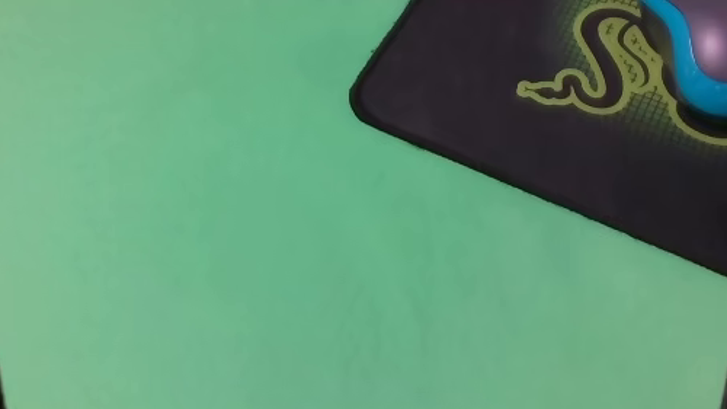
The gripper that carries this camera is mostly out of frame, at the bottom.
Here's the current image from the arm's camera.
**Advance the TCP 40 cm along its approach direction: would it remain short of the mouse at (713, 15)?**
No.

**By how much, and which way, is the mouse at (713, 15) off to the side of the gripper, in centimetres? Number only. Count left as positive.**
-16.9

